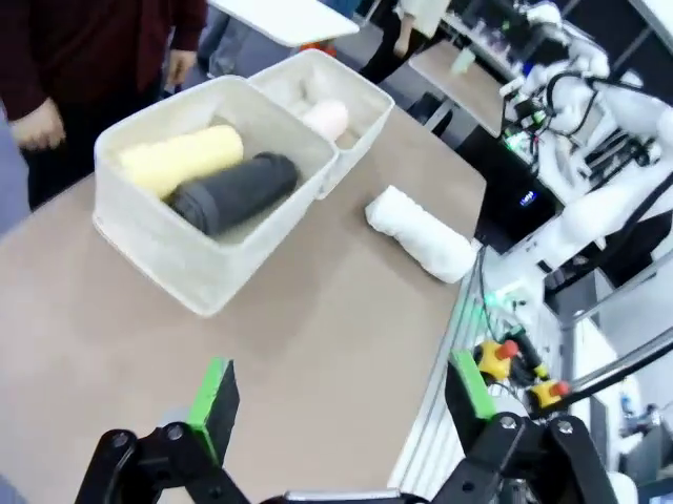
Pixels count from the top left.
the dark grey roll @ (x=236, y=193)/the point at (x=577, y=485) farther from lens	dark grey roll @ (x=236, y=193)
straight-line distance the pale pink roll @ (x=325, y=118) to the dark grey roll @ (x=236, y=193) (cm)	28.2
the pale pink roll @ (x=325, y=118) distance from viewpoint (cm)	67.5
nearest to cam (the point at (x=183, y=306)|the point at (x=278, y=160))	point at (x=183, y=306)
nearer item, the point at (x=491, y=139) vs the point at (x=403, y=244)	point at (x=403, y=244)
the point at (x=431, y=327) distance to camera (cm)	63.1
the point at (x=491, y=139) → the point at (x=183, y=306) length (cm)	184.5
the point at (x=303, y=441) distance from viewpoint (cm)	42.1
